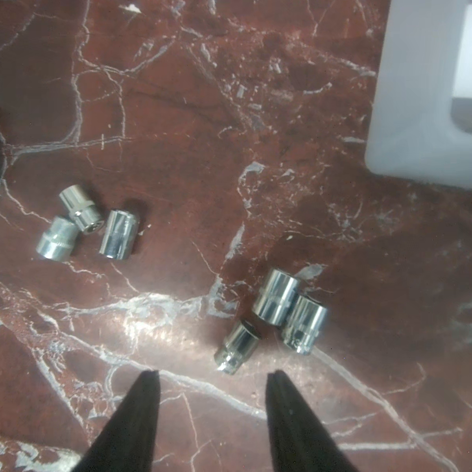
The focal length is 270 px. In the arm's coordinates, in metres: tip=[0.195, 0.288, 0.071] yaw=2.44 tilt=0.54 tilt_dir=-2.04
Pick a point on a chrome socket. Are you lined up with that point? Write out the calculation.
Chrome socket: pixel (242, 340)
Where the gripper would land: (225, 339)
Error right in the image ~ 0.009 m
Error up in the image ~ 0.001 m
Image right, in the arm's axes = (cos(yaw), sin(yaw)) = (cos(2.44), sin(2.44)) = (-0.764, 0.645)
Image up, in the arm's axes = (-sin(yaw), cos(yaw)) = (-0.645, -0.764)
Move = error right * image right + error up * image up = 0.009 * (-0.764, 0.645) + 0.001 * (-0.645, -0.764) = (-0.008, 0.005) m
Target = tip + move = (0.195, 0.288) + (-0.008, 0.005) = (0.187, 0.293) m
Distance to move = sqrt((-0.008)**2 + 0.005**2) = 0.009 m
Lined up (within 0.02 m)? 0.009 < 0.02, so yes
